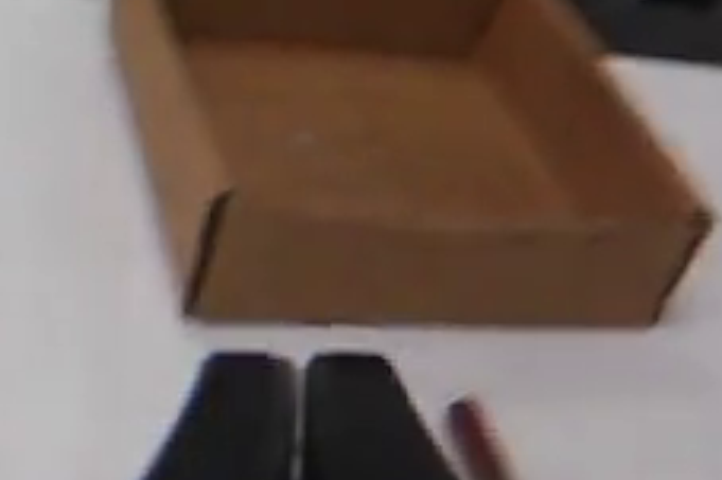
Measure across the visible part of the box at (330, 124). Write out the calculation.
Actual size ≈ 16.0 cm
Edges: (135, 121), (653, 131)
Size in the image = sqrt((653 - 135)^2 + (131 - 121)^2) = 518 px
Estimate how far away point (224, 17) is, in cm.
54.8
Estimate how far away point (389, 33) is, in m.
0.57
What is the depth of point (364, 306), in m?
0.43
